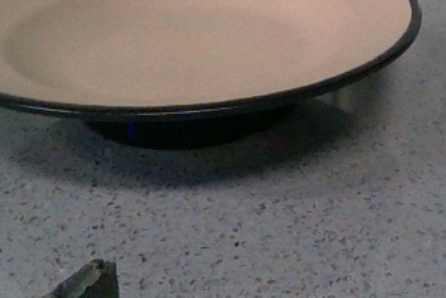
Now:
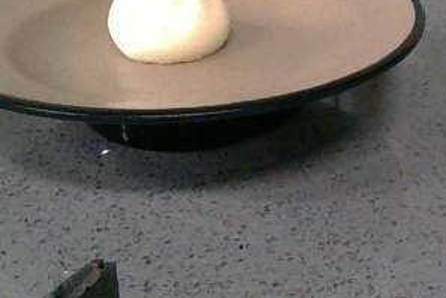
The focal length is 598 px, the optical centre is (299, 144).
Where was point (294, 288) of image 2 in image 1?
[289, 285]
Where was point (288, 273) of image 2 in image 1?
[283, 270]
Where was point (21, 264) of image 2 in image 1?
[17, 261]
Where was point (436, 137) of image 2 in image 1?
[432, 134]
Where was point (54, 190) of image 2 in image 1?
[50, 189]
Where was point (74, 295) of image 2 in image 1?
on the gripper
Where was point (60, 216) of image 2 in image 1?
[56, 214]
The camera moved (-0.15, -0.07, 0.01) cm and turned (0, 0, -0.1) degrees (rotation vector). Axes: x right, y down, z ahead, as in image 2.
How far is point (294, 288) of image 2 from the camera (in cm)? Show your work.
Match in image 1: (289, 285)
Lens distortion: small
Without the rotation = (289, 285) rotated by (0, 0, 0.1) degrees = (289, 285)
Disparity in x = 289 - 294 = -5 px, too small to triangulate
Estimated depth: about 18.8 cm
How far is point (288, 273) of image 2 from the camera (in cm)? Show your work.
Match in image 1: (283, 270)
Lens distortion: small
Without the rotation = (283, 270) rotated by (0, 0, 0.1) degrees = (283, 270)
Disparity in x = 283 - 288 = -5 px, too small to triangulate
Estimated depth: about 19.4 cm
